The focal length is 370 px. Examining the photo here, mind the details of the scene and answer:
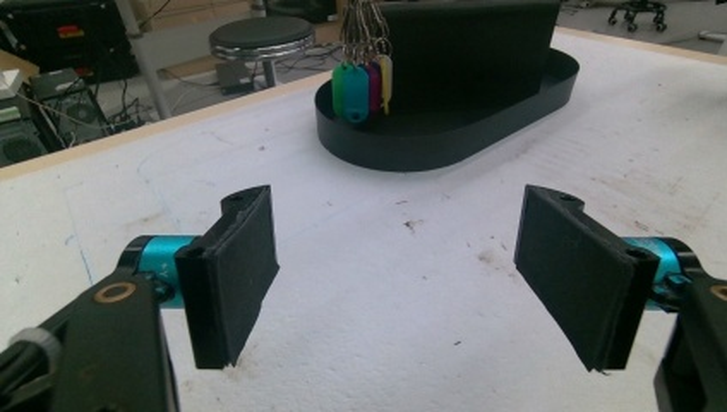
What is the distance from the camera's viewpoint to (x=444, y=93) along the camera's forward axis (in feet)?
1.16

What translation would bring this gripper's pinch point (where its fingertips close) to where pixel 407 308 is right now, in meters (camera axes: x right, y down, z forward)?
(0.013, 0.045, 0.077)

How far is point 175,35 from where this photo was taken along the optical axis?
1561mm

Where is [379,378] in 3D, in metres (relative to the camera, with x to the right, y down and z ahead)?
(0.007, 0.075, 0.162)

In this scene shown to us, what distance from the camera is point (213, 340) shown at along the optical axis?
2.94 inches

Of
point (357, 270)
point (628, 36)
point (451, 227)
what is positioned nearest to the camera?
point (357, 270)

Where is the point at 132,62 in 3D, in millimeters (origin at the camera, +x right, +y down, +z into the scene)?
(-1397, -868, 2233)

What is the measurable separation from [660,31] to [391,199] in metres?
3.47

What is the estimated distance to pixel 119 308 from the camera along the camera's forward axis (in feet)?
0.20

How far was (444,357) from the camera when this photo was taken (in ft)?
0.55

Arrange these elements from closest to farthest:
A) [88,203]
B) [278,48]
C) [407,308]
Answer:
[407,308]
[88,203]
[278,48]

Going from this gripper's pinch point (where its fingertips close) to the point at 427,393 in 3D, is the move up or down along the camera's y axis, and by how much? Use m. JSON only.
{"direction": "down", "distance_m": 0.072}

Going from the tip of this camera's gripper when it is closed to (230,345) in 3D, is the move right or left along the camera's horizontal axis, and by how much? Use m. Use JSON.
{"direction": "left", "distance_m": 0.037}

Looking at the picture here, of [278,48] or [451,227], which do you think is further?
[278,48]

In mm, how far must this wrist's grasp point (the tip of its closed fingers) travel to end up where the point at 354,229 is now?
126

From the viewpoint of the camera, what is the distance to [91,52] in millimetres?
2125

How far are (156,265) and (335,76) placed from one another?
265mm

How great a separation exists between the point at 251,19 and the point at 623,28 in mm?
2912

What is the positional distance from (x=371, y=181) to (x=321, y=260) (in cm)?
8.5

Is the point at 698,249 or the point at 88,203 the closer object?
the point at 698,249

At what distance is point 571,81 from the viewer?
352 millimetres

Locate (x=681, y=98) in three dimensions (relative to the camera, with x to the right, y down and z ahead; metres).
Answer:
(0.324, -0.109, 0.376)

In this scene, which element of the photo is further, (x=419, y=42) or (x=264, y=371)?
(x=419, y=42)

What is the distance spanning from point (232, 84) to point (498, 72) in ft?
6.46

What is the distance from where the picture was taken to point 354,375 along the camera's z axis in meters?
0.16

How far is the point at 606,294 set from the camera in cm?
7.3

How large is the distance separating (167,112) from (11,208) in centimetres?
155.6
